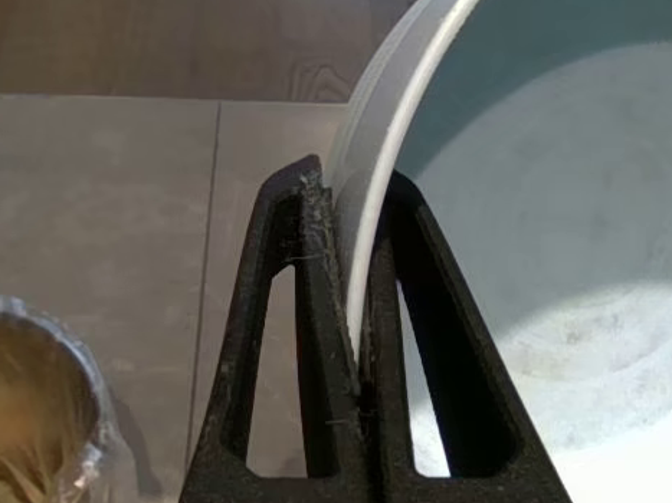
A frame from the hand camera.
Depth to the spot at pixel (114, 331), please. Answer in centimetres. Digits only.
95.5
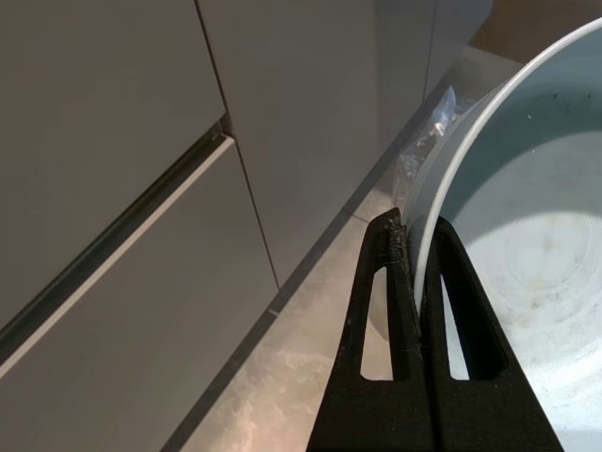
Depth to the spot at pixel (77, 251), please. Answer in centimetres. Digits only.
39.5
